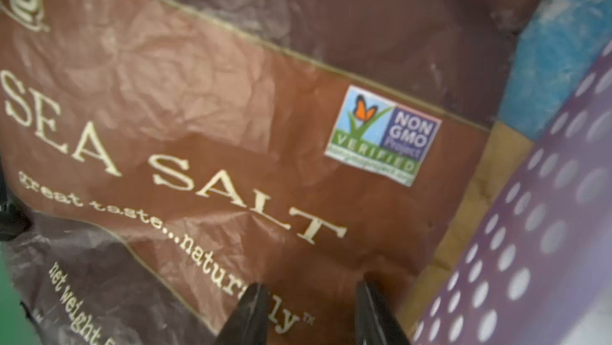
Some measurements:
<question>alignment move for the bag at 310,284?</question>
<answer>0.1 centimetres to the left, 0.7 centimetres up</answer>
